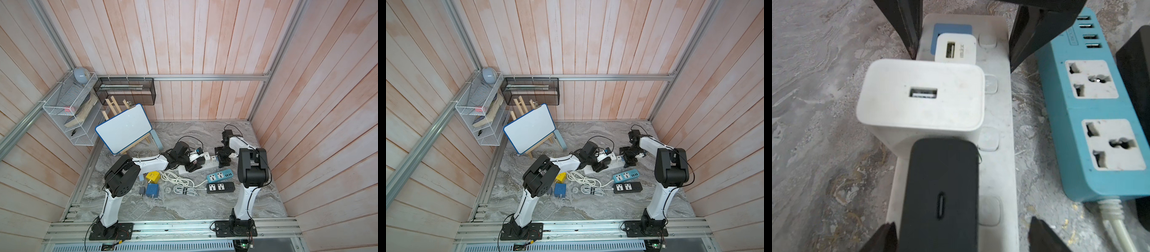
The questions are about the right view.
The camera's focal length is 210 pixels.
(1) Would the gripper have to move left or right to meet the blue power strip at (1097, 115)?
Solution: right
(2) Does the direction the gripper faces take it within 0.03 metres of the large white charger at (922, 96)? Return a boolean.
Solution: false
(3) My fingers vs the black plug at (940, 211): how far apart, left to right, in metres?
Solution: left by 0.008 metres
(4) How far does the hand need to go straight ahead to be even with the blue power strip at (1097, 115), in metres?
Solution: approx. 0.068 metres
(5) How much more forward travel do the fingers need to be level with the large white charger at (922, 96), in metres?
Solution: approx. 0.018 metres
